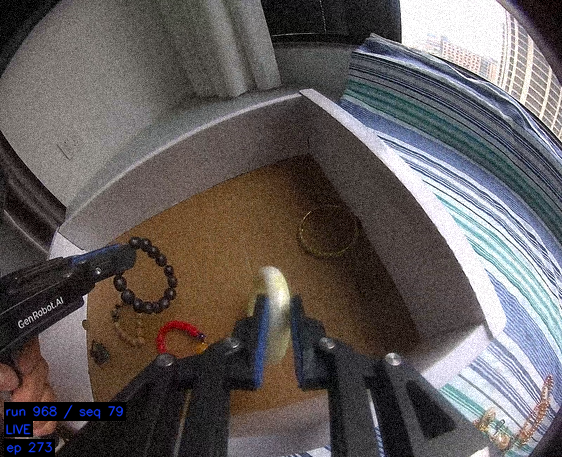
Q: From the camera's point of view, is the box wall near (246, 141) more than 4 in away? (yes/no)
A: yes
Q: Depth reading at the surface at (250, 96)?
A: 19.2 in
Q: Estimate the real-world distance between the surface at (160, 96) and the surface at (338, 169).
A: 29.6 in
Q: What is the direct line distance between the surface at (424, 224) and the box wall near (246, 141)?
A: 9.2 in
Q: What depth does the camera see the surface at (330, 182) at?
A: 10.6 in
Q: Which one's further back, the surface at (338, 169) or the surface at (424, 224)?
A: the surface at (338, 169)
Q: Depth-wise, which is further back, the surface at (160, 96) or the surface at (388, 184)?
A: the surface at (160, 96)
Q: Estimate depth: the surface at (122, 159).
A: 19.9 in
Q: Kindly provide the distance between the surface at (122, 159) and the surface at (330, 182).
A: 24.6 in
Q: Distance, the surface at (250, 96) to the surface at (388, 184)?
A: 20.4 in
